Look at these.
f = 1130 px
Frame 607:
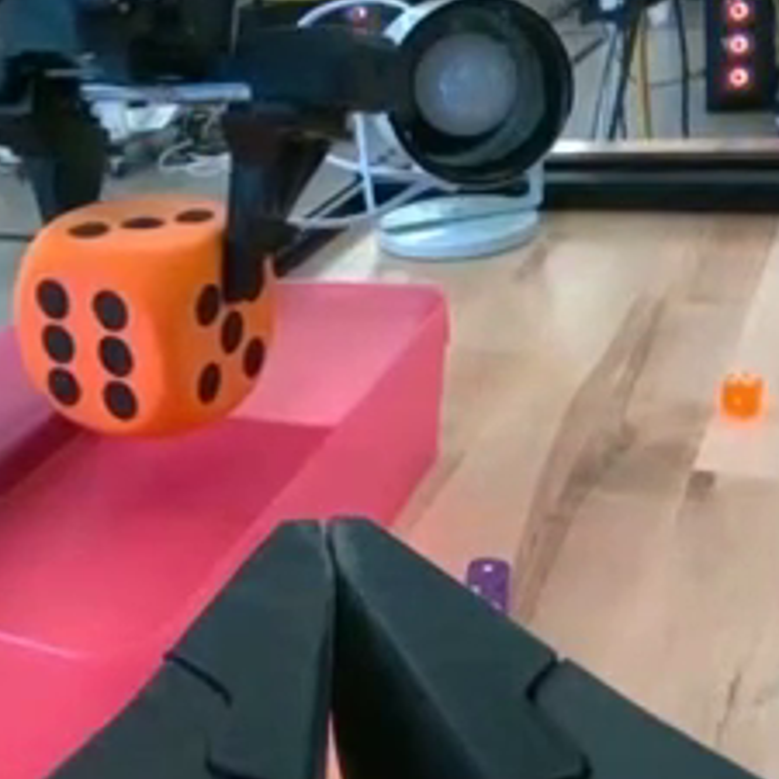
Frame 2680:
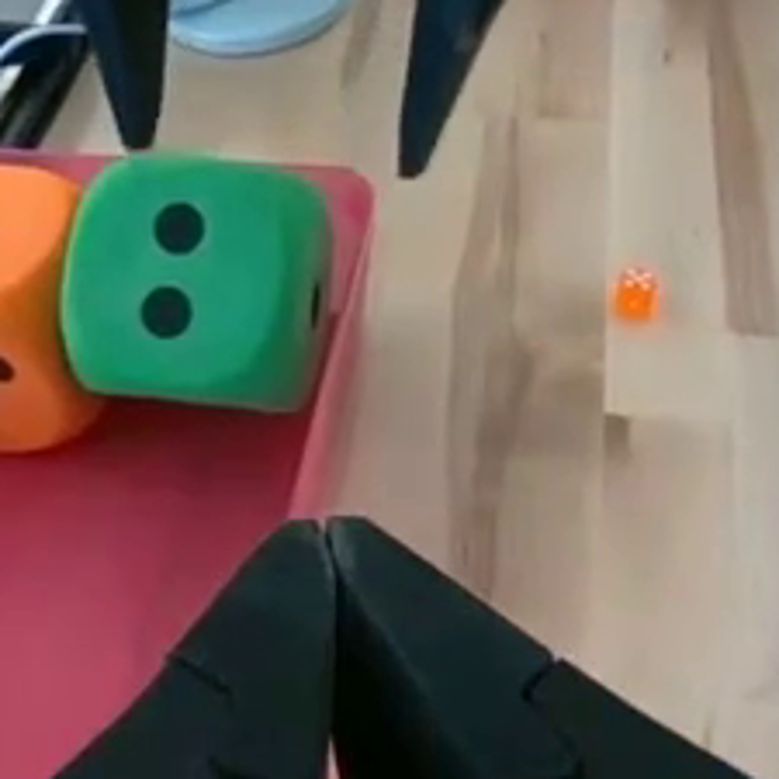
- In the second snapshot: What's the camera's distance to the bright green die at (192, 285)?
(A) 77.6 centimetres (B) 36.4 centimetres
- B
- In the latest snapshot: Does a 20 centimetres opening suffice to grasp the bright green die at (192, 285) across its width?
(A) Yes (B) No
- A
